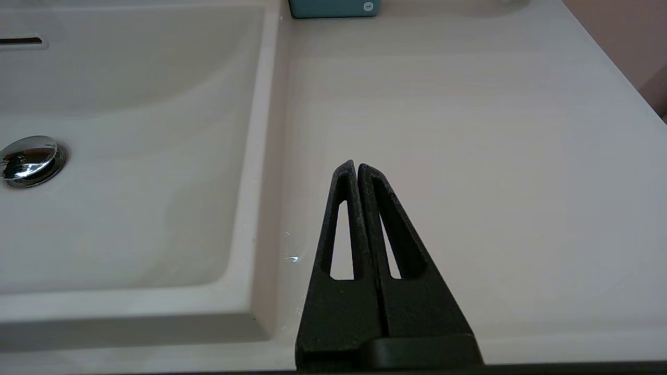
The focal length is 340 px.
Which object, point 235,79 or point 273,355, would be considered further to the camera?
point 235,79

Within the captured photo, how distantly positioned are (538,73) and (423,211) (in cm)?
23.4

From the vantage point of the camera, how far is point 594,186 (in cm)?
29.5

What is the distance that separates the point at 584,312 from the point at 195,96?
435 mm

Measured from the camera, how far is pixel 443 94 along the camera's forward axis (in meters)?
0.358

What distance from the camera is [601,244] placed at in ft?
0.870

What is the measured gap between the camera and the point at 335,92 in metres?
0.362

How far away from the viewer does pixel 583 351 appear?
22.1 centimetres

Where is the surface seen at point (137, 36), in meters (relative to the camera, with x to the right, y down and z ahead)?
(-0.221, -0.170, 0.372)

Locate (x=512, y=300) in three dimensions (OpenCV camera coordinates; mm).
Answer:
(130, 81, 243)

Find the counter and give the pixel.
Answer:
[468, 130]

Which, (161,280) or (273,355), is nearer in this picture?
(273,355)

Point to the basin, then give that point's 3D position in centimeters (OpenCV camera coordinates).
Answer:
[130,155], at (-23.4, -3.8, 38.2)

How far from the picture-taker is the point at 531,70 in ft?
1.243

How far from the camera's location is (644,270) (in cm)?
25.3

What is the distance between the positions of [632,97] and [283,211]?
0.387 metres

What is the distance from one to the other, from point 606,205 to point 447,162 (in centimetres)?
13.8

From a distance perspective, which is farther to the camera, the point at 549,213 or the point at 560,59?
the point at 560,59

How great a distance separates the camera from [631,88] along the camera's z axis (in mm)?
361
